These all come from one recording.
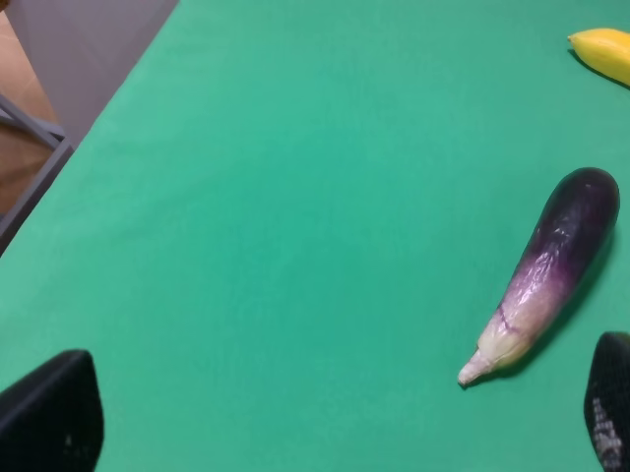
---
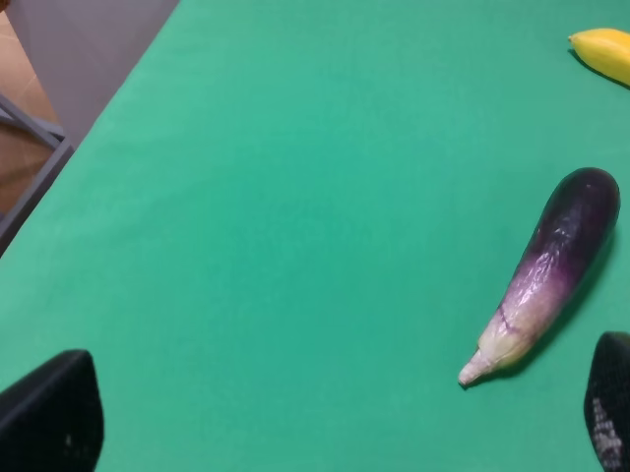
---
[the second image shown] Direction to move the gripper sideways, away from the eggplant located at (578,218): left.
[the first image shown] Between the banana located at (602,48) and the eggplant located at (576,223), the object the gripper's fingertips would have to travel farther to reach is the banana.
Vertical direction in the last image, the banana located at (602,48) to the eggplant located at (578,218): down.
